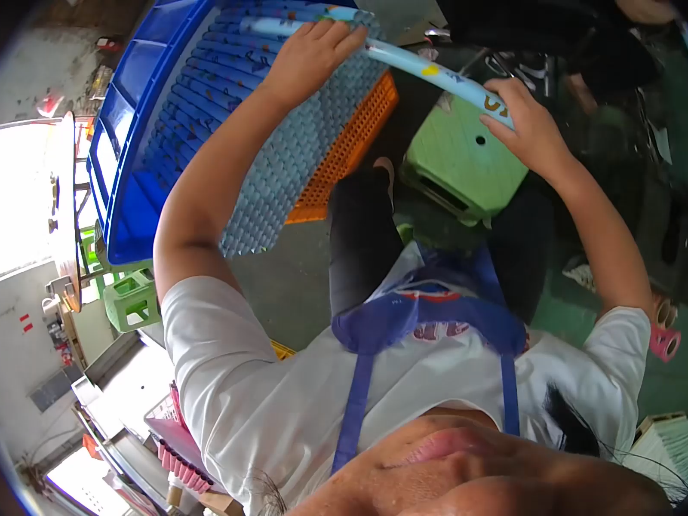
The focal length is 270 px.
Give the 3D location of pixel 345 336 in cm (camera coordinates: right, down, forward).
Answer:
(0.1, 8.2, 27.0)

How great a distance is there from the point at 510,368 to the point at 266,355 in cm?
23.9

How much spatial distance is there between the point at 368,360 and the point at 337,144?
746 mm

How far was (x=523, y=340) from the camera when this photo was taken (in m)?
0.23

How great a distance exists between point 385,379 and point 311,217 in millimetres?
907

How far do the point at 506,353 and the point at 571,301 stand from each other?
1120 mm

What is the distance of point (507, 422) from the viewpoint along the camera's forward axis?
0.16 meters

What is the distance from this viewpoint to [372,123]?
96.1 cm

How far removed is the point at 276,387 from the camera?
18.5 centimetres

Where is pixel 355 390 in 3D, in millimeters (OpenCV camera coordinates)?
(9, 112, 205)

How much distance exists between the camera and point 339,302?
0.57m

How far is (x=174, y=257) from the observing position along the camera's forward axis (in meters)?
0.25

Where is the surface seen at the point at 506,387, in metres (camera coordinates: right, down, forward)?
(0.145, 0.118, 0.185)

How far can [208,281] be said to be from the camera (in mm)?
240

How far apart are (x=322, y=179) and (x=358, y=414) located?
822 mm

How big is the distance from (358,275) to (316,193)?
495mm

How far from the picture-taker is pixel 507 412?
0.16 meters

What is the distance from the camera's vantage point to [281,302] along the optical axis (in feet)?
4.60
